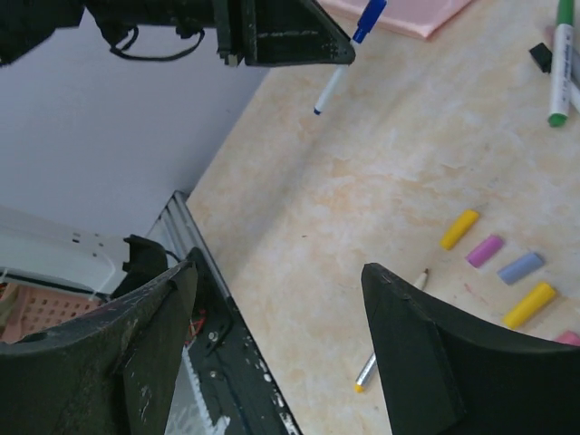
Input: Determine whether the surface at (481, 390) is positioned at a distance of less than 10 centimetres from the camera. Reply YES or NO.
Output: YES.
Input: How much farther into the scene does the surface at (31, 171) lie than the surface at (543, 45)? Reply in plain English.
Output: The additional distance from the camera to the surface at (31, 171), beyond the surface at (543, 45), is 33.5 centimetres.
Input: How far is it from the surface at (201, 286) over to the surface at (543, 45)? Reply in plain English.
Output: Measured point to point, the surface at (201, 286) and the surface at (543, 45) are 52.3 centimetres apart.
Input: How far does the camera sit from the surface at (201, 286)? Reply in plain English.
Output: From where the picture was taken, the surface at (201, 286) is about 57.3 centimetres away.
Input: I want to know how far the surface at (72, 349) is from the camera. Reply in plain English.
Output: The distance between the lens and the surface at (72, 349) is 6.5 centimetres.
